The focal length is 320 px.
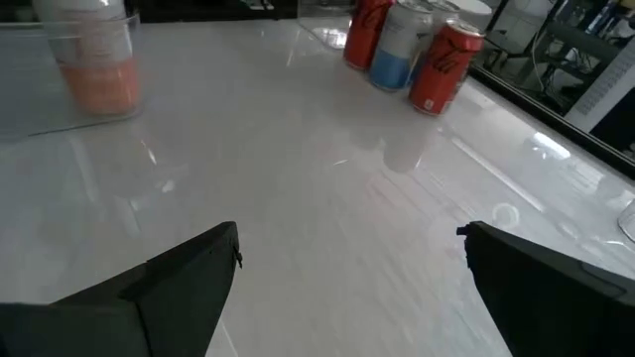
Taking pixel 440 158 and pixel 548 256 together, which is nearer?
pixel 548 256

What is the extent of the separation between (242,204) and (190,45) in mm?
346

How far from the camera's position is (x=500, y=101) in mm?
582

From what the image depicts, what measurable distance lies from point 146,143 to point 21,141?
0.362 ft

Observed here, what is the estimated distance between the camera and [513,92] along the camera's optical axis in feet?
1.91

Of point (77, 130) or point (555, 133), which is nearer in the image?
point (77, 130)

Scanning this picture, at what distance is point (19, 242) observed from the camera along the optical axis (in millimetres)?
244

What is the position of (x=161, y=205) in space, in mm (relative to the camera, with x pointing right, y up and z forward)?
(-145, -22, 290)

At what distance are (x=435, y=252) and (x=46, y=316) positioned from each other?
308 millimetres

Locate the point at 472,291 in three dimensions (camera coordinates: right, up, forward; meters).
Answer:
(0.134, -0.098, 0.287)

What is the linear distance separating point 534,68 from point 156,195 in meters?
4.00

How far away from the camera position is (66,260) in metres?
0.24

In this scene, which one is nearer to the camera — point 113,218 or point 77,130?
point 113,218

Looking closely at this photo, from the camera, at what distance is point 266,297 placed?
248 mm

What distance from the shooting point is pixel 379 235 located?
1.022ft

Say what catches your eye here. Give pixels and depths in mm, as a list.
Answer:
- orange-banded can [97,59]: 290 mm

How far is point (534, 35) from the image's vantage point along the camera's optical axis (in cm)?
362.2

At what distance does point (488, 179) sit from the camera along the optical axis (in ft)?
1.34
